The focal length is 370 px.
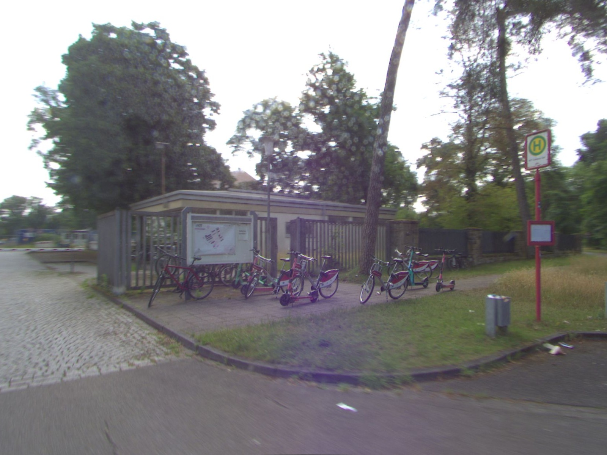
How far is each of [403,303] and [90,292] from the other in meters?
8.45

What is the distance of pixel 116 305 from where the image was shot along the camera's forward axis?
9082mm

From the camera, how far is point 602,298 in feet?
28.0

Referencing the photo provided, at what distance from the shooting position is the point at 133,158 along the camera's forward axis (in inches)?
1026

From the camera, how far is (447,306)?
8.27m

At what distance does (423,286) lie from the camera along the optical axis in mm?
11733

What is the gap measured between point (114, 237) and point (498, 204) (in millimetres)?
25463

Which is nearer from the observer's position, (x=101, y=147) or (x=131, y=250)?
(x=131, y=250)

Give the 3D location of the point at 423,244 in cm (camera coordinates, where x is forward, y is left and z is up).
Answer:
(1771, -571, -78)

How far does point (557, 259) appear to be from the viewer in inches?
1011

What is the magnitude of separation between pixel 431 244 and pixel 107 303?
1422 centimetres

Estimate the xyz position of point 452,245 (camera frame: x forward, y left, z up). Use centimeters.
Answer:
(1930, -774, -89)

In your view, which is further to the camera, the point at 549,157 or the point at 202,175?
the point at 202,175

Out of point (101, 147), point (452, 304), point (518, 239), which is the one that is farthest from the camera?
point (101, 147)

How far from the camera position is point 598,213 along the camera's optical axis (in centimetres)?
5039

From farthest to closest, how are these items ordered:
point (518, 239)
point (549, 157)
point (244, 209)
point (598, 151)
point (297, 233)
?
point (598, 151) > point (518, 239) > point (244, 209) > point (297, 233) > point (549, 157)

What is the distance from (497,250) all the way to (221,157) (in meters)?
22.0

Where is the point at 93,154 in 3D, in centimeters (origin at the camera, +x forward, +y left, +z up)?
(2986, 1673, 561)

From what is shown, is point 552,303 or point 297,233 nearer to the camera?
point 552,303

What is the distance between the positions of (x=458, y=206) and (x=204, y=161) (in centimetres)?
1989

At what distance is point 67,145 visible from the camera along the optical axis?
25.3m

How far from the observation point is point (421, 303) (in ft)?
28.4

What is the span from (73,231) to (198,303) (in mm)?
67894
